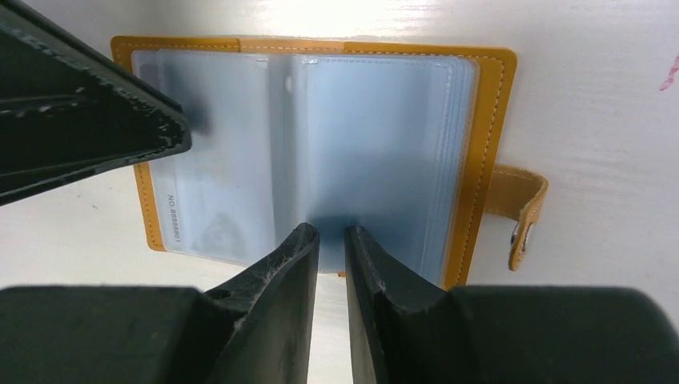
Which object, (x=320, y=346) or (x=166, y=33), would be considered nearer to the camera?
(x=166, y=33)

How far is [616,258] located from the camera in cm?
13.9

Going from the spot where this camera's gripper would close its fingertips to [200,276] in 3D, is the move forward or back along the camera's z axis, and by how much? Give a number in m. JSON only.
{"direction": "forward", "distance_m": 0.043}

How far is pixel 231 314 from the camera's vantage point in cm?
4.3

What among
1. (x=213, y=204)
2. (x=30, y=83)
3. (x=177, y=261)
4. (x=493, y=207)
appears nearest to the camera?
(x=30, y=83)

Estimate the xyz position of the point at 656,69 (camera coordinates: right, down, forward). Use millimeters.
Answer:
(106, -40, 113)

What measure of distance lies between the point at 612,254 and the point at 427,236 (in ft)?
0.247

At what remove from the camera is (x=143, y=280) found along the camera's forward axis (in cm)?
20.4

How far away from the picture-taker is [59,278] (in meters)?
0.220

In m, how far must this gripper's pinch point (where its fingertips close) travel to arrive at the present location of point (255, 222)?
0.036

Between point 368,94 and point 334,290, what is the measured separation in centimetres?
10.0

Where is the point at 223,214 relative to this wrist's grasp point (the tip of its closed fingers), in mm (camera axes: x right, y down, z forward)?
(-51, -7, 13)

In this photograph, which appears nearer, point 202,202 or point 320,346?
point 202,202

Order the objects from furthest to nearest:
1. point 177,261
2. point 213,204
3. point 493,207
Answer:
point 177,261 > point 213,204 > point 493,207

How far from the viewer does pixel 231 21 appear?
13.7 cm

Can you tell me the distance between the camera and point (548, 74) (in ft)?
0.395

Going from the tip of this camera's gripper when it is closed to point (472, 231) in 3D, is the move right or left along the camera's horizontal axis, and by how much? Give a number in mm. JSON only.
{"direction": "right", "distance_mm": 59}

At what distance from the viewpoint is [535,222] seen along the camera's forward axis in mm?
139

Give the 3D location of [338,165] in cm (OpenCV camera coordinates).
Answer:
(0.1, -1.0, 13.8)

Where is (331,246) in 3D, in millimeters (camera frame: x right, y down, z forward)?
(-2, 24, 152)

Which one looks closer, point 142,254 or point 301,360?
point 301,360

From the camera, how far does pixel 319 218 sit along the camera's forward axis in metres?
0.148

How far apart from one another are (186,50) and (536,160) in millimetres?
146

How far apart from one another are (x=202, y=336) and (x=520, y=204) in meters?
0.132

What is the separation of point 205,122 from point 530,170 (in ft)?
0.438

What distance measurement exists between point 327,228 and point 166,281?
11.5 cm

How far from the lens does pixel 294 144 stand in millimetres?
139
